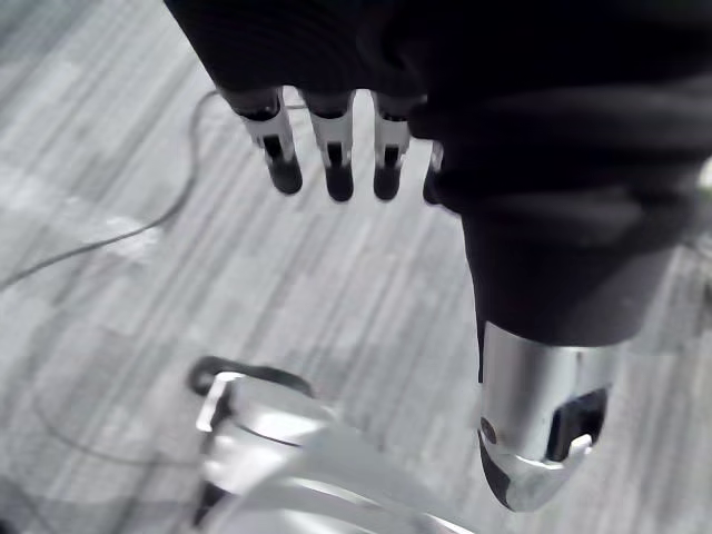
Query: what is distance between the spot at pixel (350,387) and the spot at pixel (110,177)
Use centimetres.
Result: 52.3 cm
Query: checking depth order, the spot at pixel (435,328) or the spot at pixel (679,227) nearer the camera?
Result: the spot at pixel (679,227)
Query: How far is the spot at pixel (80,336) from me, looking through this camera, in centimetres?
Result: 49.8 cm
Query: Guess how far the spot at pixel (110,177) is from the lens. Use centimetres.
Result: 53.8 cm
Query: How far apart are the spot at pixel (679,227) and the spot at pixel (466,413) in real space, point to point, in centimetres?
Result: 63.3 cm
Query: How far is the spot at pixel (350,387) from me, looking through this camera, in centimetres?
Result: 59.9 cm
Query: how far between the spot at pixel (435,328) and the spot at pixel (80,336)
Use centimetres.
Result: 57.8 cm
